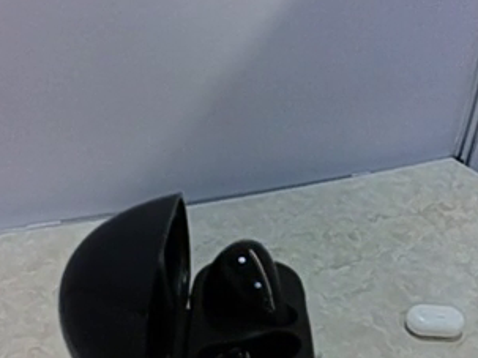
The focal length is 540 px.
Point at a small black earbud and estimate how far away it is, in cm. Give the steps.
Position in the image: (242, 286)
Opposite edges: (207, 282), (280, 282)
Apparent span = 280 - 207 = 73 px
Physical span ≈ 1.2 cm
Depth = focal length · physical span / apparent span = 540 · 1.2 / 73 = 8.9 cm
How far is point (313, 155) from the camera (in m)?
0.83
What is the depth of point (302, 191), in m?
0.80
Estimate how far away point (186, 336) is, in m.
0.08
